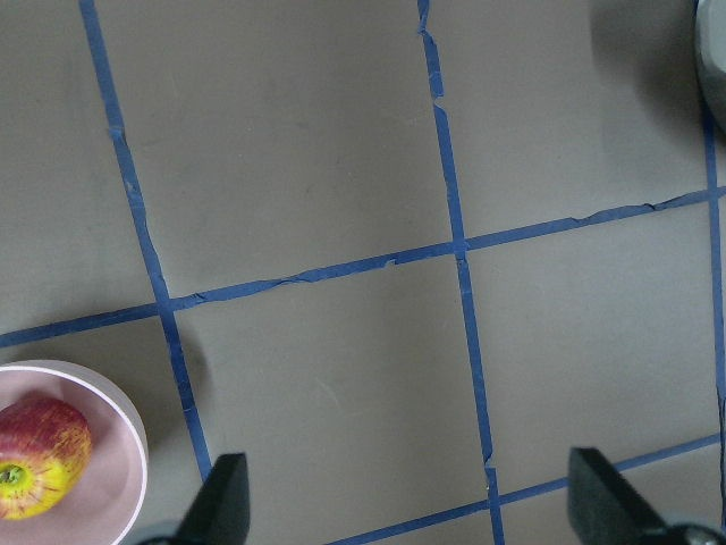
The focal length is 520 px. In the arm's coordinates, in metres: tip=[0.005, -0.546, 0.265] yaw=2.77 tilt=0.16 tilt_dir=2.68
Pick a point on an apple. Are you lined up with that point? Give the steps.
Apple: pixel (39, 455)
Where the gripper would land: (328, 312)
Error right in the picture ≈ -0.193 m
Error up in the picture ≈ -0.073 m
Picture right, in the arm's axes = (cos(yaw), sin(yaw)) = (cos(2.77), sin(2.77)) = (-0.932, 0.363)
Picture up, in the arm's axes = (-sin(yaw), cos(yaw)) = (-0.363, -0.932)
Move = error right * picture right + error up * picture up = -0.193 * (-0.932, 0.363) + (-0.073) * (-0.363, -0.932) = (0.206, -0.002) m
Goal = tip + move = (0.005, -0.546) + (0.206, -0.002) = (0.211, -0.548) m
Distance to move = sqrt(0.206^2 + (-0.002)^2) = 0.206 m
Lined up (within 0.02 m)? 0.206 >= 0.02, so no
